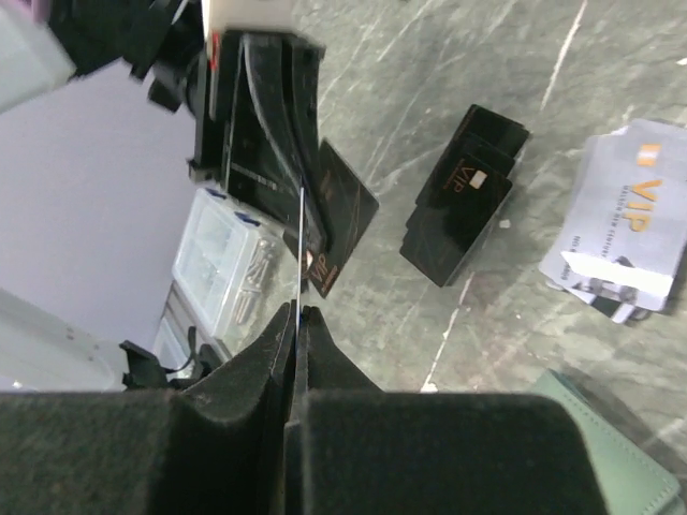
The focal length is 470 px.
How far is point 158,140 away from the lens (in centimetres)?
68.0

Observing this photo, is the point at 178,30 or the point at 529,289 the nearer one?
the point at 529,289

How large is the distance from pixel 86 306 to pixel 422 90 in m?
0.607

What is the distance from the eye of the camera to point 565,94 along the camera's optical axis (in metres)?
0.292

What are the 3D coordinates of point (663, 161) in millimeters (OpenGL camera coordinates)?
(157, 47, -235)

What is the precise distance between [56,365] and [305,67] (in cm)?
33.4

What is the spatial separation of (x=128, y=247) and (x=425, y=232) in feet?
1.768

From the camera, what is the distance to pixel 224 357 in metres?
0.583

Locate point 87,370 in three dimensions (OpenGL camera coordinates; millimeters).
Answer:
(-235, -104, -413)

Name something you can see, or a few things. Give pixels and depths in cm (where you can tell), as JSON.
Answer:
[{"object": "sage-green card holder", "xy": [632, 456], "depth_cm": 22.1}, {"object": "clear plastic box", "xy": [221, 252]}, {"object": "black credit card", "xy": [340, 218], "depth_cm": 27.0}]

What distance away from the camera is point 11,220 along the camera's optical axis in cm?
61.2

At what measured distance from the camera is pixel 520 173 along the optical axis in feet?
1.007

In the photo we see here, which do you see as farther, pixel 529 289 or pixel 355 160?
pixel 355 160

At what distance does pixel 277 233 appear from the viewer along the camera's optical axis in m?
0.539

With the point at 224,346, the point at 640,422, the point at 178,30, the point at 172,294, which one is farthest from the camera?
the point at 172,294

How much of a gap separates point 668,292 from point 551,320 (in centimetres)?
6.2

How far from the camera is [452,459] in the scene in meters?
0.031

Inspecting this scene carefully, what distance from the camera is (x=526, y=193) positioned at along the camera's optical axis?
30.1 cm
